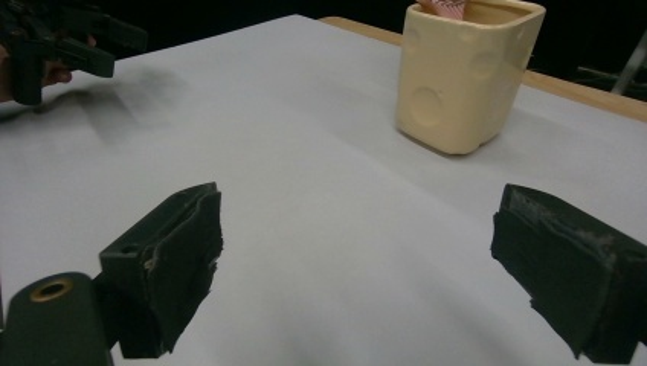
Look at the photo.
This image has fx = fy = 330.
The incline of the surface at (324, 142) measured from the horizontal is 0 deg.
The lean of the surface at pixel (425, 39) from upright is 0 deg.
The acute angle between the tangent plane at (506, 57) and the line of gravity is 1 deg.
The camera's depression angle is 41 deg.
